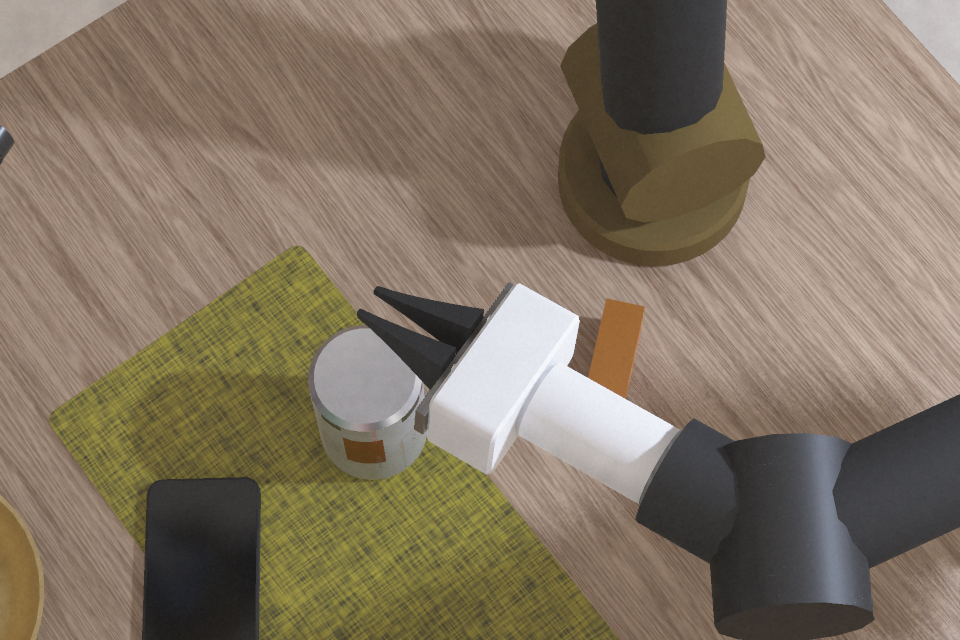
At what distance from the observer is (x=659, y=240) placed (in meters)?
1.542

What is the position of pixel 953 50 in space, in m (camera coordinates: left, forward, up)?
(-0.532, 2.476, 0.303)

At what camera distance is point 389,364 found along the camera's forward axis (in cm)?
143.0

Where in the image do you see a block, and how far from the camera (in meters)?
(616, 345), 1.509 meters

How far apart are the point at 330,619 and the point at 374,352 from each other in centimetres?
18.9

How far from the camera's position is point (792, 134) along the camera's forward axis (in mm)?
1611

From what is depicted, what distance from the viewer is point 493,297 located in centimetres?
156.6

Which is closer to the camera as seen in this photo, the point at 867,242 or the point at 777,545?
the point at 777,545

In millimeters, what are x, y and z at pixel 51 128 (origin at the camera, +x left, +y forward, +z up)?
(315, 1620, 141)

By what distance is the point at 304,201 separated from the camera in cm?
159.5

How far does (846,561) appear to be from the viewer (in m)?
1.064

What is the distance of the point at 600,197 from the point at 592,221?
19 mm

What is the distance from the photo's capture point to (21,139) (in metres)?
1.617

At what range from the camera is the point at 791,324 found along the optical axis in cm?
155.5

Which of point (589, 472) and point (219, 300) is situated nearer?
point (589, 472)

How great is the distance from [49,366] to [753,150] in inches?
20.21

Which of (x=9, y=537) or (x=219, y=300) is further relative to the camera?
(x=219, y=300)

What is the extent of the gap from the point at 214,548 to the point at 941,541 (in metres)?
0.493
